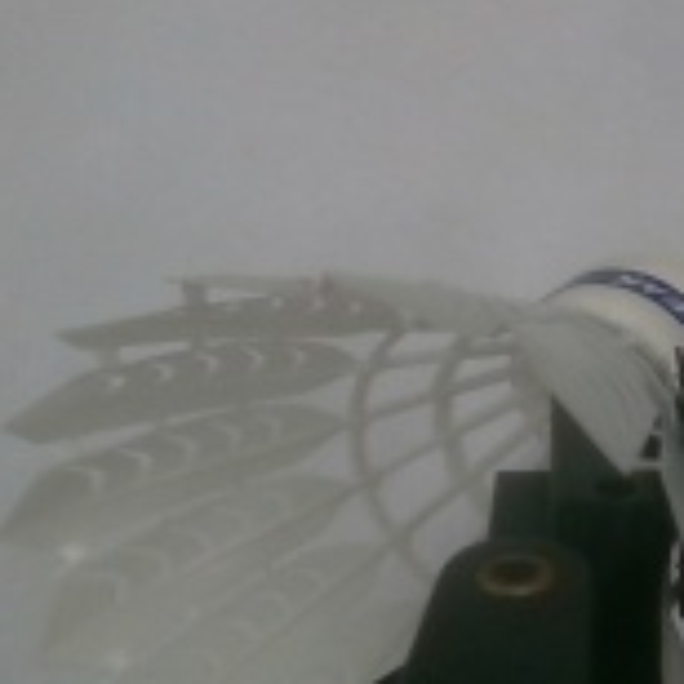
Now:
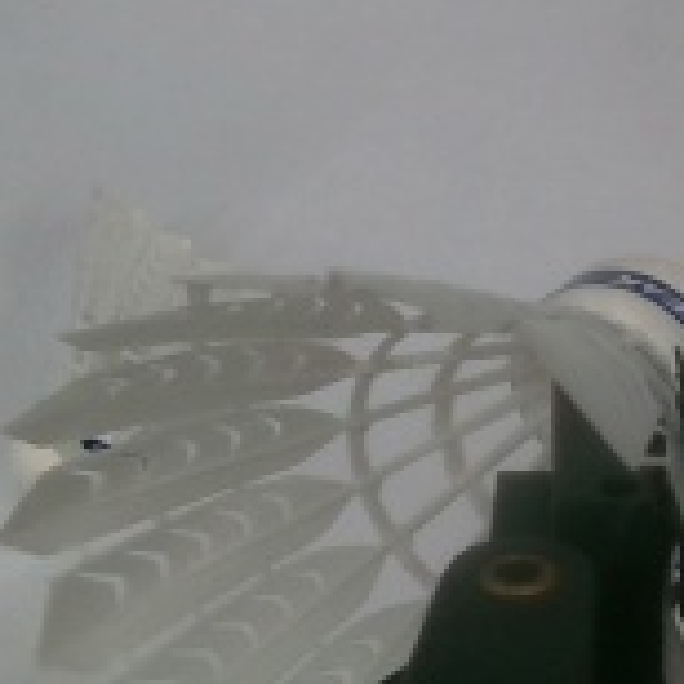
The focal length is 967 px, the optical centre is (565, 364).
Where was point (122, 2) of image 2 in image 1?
out of view
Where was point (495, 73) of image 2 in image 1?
[41, 59]
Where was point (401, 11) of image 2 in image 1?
out of view
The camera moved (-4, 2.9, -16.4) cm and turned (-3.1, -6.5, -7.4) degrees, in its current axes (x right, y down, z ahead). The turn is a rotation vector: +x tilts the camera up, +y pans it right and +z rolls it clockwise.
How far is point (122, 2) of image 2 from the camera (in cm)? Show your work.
Match in image 1: out of view, so can't triangulate
Estimated depth ≈ 30.9 cm
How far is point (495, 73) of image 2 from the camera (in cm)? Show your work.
Match in image 1: (41, 59)
Lens distortion: small
Without the rotation = (41, 59) rotated by (3.1, 6.5, 7.4) degrees = (211, -39)
Parallax in x = 211 - 495 = -284 px
Pixels from centre = 211 - 565 = -354 px
Depth = (focal length · move right - pixels from centre · move ahead) / parallax = (967 · (-4) - (-354) · (-16.4)) / (-284) = (-3868 - 5805.6) / (-284) = -9673.6 / (-284) = 34.1 cm
